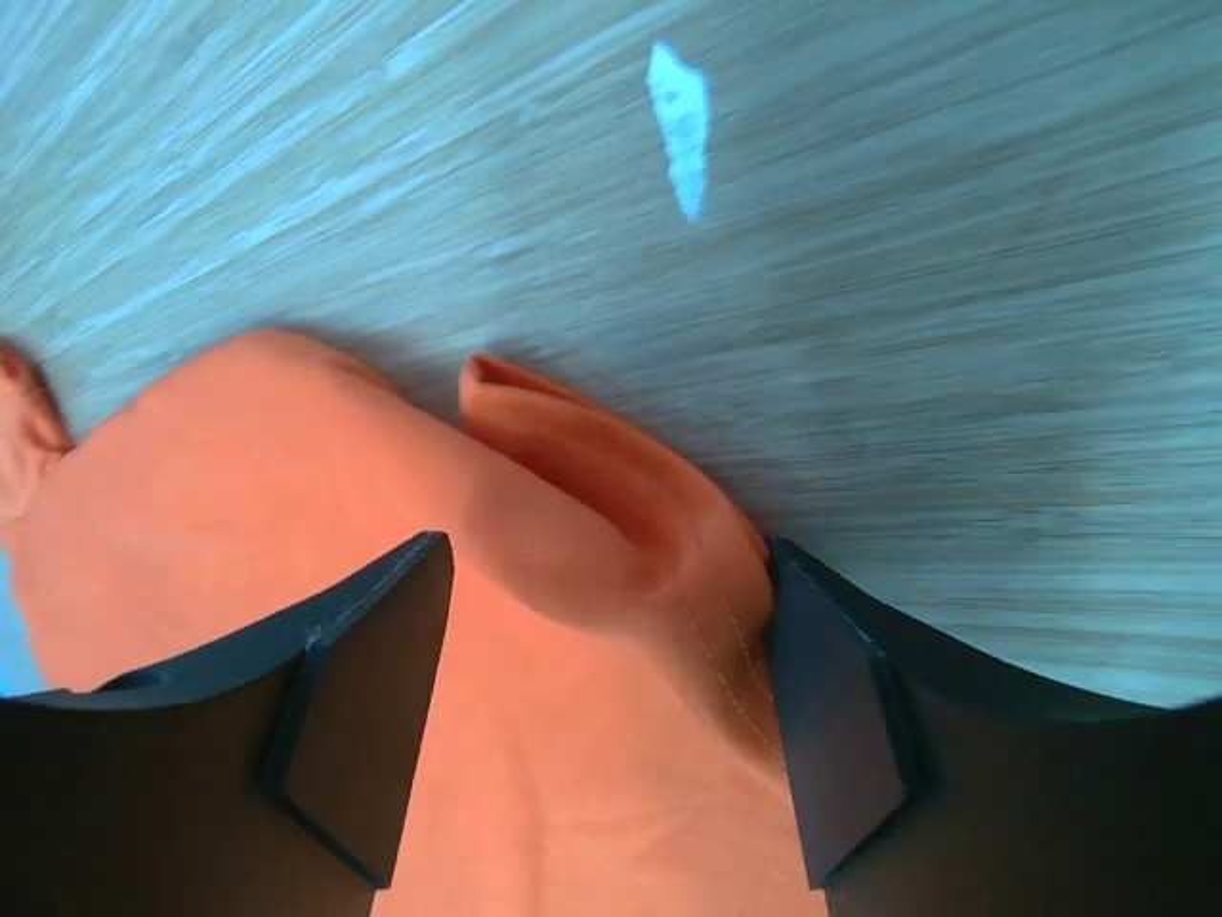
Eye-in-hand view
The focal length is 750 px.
Going straight from the orange cloth at (600, 778) to the small white scrap at (676, 85) covers 170 mm.
Physically, the small white scrap is about 26 mm in length.
